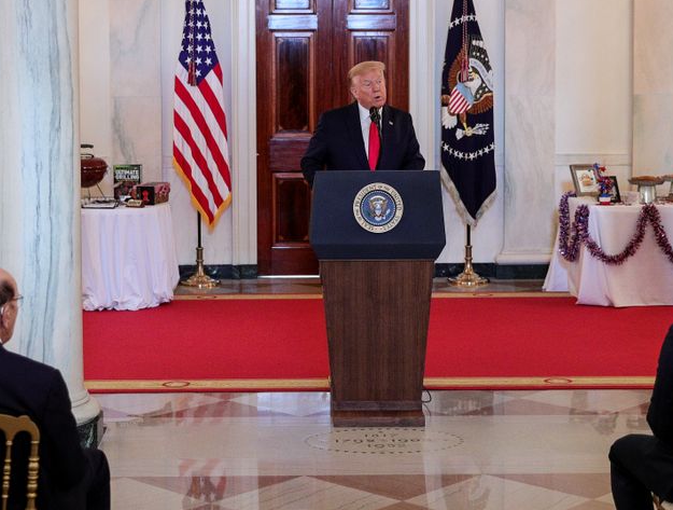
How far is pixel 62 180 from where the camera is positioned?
5213 mm

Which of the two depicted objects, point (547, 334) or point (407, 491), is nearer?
point (407, 491)

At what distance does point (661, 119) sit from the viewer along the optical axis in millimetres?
11551

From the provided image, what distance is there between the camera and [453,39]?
11.3 m

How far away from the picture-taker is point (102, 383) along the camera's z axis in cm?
725

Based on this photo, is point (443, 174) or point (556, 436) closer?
point (556, 436)

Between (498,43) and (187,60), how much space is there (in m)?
2.85

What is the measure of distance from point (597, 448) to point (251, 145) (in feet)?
21.5

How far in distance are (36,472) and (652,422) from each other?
1.62 m

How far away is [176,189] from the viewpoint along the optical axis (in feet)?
38.3

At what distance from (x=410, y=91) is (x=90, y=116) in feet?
9.58

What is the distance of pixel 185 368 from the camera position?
770 centimetres

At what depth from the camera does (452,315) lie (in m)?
9.67

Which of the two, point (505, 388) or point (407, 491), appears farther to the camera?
point (505, 388)

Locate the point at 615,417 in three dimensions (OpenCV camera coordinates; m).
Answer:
(1.40, 0.81, 6.40)

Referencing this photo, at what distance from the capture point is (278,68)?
11.8 meters

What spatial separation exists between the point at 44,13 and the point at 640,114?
759 cm

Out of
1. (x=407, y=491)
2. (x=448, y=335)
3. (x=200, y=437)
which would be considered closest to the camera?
(x=407, y=491)

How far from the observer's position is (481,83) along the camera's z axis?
11.4 meters

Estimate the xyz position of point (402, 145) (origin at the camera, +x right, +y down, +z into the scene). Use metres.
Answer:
(0.35, -0.58, 6.74)

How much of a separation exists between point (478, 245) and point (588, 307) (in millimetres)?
2052

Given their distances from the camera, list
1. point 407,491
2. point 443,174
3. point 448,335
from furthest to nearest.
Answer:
1. point 443,174
2. point 448,335
3. point 407,491

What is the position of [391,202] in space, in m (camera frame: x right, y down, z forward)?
(0.26, -0.25, 6.00)
